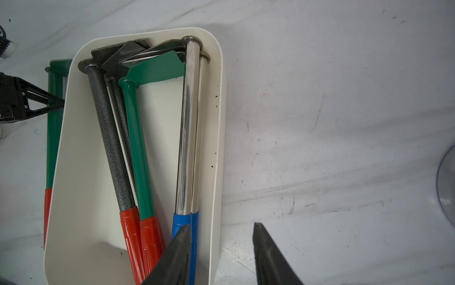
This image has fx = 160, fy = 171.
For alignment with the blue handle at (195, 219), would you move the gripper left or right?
For the blue handle at (195, 219), it's left.

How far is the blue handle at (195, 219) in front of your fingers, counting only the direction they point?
Approximately 11 centimetres.

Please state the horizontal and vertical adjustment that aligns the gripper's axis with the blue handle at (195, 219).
It's 4 centimetres to the left and 12 centimetres down.

